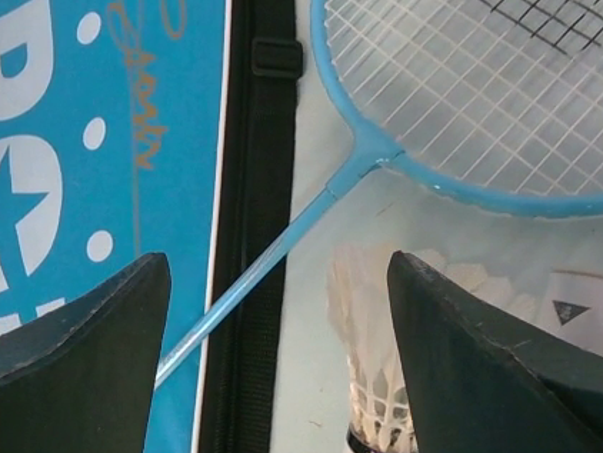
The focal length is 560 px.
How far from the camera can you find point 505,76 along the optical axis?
0.208 m

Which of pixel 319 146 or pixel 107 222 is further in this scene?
pixel 107 222

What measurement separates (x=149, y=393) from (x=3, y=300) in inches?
8.34

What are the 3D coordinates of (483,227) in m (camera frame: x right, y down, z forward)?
(0.067, 0.000, 0.208)

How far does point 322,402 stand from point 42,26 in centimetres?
27.1

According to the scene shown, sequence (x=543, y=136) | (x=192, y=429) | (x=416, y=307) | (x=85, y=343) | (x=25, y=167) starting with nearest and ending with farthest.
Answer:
(x=85, y=343) < (x=416, y=307) < (x=543, y=136) < (x=192, y=429) < (x=25, y=167)

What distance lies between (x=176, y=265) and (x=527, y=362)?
19.2 centimetres

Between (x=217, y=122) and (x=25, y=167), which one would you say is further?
(x=25, y=167)

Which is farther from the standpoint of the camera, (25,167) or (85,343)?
(25,167)

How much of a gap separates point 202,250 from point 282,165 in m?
0.052

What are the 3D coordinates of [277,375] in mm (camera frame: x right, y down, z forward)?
(-10, 61, 233)

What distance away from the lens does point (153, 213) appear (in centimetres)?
26.1

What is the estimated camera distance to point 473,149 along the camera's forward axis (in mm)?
207

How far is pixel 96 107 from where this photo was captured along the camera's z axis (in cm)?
29.3

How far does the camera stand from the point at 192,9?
10.59 inches

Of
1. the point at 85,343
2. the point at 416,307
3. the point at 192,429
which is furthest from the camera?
the point at 192,429

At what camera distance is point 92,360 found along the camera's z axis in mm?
90

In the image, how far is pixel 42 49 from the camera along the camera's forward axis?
1.054ft

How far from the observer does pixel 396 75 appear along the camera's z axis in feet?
0.740

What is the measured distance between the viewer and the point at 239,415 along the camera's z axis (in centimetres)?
23.1

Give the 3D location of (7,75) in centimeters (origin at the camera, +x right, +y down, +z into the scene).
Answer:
(-17.9, -9.2, 32.9)

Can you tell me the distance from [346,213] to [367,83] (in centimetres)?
5.4

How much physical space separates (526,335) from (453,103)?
140 millimetres
